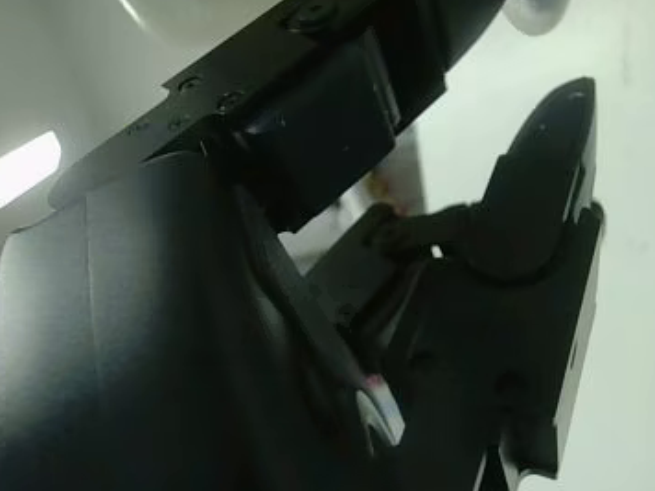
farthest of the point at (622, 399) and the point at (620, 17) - The point at (622, 399)
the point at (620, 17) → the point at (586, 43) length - 0.020 m
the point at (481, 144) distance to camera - 0.295 m
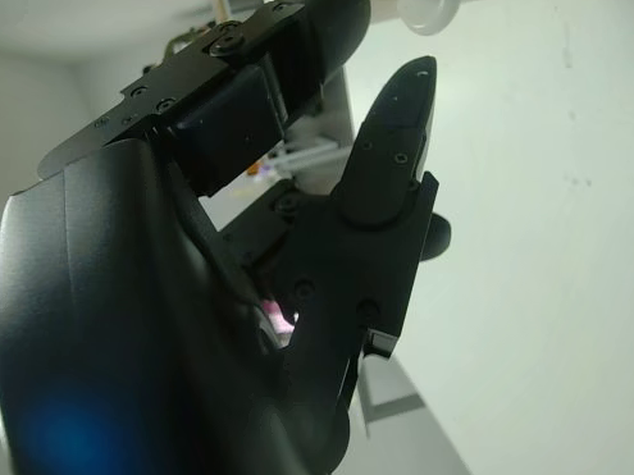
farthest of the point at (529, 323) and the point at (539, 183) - The point at (529, 323)
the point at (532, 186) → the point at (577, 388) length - 0.169 m
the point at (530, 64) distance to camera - 0.268 m
